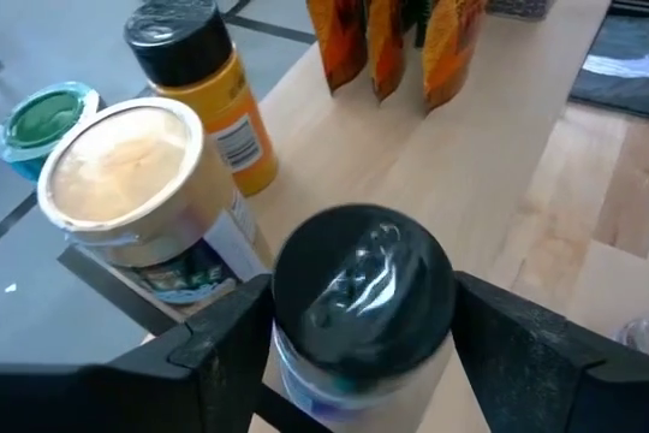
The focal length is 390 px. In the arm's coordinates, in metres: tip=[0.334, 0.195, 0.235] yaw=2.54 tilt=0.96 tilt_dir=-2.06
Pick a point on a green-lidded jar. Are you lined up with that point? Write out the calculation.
Green-lidded jar: pixel (47, 117)
Spot straight below the gripper: (355, 287)
Error right in the image ≈ -0.120 m
Error up in the image ≈ 0.076 m
Image right, in the arm's axes = (cos(yaw), sin(yaw)) = (cos(2.54), sin(2.54)) = (-0.824, 0.566)
Image up, in the arm's axes = (-sin(yaw), cos(yaw)) = (-0.566, -0.824)
Move = error right × image right + error up × image up = -0.120 × (-0.824, 0.566) + 0.076 × (-0.566, -0.824) = (0.056, -0.131) m
New position = tip + move = (0.334, 0.195) + (0.056, -0.131) = (0.390, 0.064) m
Length of the move = √(0.056² + (-0.131)²) = 0.142 m
Lined up (within 0.02 m)? 0.142 ≥ 0.02, so no
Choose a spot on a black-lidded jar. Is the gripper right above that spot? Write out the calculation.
Black-lidded jar: pixel (362, 298)
Spot straight below the gripper: (355, 287)
Error right in the image ≈ 0.003 m
Error up in the image ≈ -0.011 m
Image right, in the arm's axes = (cos(yaw), sin(yaw)) = (cos(2.54), sin(2.54)) = (-0.824, 0.566)
Image up, in the arm's axes = (-sin(yaw), cos(yaw)) = (-0.566, -0.824)
Move = error right × image right + error up × image up = 0.003 × (-0.824, 0.566) + (-0.011) × (-0.566, -0.824) = (0.004, 0.011) m
New position = tip + move = (0.334, 0.195) + (0.004, 0.011) = (0.338, 0.206) m
Length of the move = √(0.004² + 0.011²) = 0.012 m
Lined up (within 0.02 m)? 0.012 < 0.02, so yes
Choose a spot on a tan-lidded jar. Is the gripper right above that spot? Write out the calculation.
Tan-lidded jar: pixel (130, 162)
Spot straight below the gripper: (355, 287)
Error right in the image ≈ -0.072 m
Error up in the image ≈ 0.043 m
Image right, in the arm's axes = (cos(yaw), sin(yaw)) = (cos(2.54), sin(2.54)) = (-0.824, 0.566)
Image up, in the arm's axes = (-sin(yaw), cos(yaw)) = (-0.566, -0.824)
Move = error right × image right + error up × image up = -0.072 × (-0.824, 0.566) + 0.043 × (-0.566, -0.824) = (0.035, -0.076) m
New position = tip + move = (0.334, 0.195) + (0.035, -0.076) = (0.369, 0.119) m
Length of the move = √(0.035² + (-0.076)²) = 0.084 m
Lined up (within 0.02 m)? 0.084 ≥ 0.02, so no
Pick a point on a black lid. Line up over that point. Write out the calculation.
Black lid: pixel (182, 45)
Spot straight below the gripper: (355, 287)
Error right in the image ≈ -0.067 m
Error up in the image ≈ 0.110 m
Image right, in the arm's axes = (cos(yaw), sin(yaw)) = (cos(2.54), sin(2.54)) = (-0.824, 0.566)
Image up, in the arm's axes = (-sin(yaw), cos(yaw)) = (-0.566, -0.824)
Move = error right × image right + error up × image up = -0.067 × (-0.824, 0.566) + 0.110 × (-0.566, -0.824) = (-0.007, -0.129) m
New position = tip + move = (0.334, 0.195) + (-0.007, -0.129) = (0.327, 0.066) m
Length of the move = √((-0.007)² + (-0.129)²) = 0.129 m
Lined up before the move (within 0.02 m)? 0.129 ≥ 0.02, so no
